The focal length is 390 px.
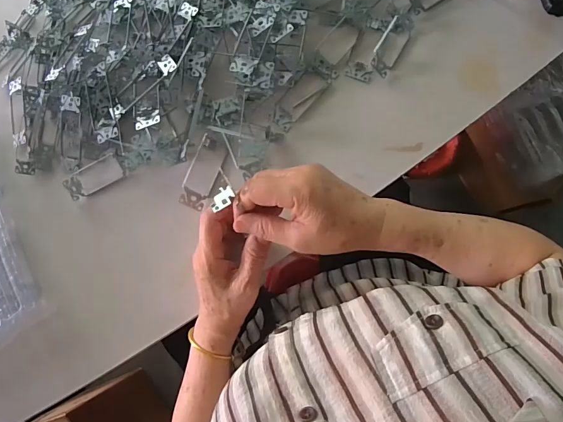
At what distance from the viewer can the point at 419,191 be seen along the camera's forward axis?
1.432 metres

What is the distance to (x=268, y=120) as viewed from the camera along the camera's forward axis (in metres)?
0.473

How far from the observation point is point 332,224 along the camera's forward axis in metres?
0.343

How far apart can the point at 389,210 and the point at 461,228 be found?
8.0 cm

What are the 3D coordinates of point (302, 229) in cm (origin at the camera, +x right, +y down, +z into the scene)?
(1.8, 1.7, 34.5)

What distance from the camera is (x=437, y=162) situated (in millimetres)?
973

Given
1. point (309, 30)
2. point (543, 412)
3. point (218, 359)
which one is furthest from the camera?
point (309, 30)

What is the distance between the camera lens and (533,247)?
34.2cm

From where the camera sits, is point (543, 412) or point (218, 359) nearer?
point (543, 412)

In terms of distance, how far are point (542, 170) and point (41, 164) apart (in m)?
0.904

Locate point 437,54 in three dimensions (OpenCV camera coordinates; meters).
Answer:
(0.214, -0.215, 0.473)

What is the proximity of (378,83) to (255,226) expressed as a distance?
255 millimetres

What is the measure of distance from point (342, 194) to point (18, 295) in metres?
0.452

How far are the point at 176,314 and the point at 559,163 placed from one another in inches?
30.04

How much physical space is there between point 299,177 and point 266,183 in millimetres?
29

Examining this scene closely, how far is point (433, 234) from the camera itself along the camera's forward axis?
35.3 cm

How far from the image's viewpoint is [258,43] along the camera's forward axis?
47.1 cm

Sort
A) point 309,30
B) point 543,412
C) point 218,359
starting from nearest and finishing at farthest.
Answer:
point 543,412
point 218,359
point 309,30

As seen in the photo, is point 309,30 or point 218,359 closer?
point 218,359

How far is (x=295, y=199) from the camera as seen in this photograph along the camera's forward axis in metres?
0.333

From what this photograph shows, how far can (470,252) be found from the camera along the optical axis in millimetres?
356

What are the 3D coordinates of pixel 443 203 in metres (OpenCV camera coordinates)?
(0.651, -0.022, 1.467)
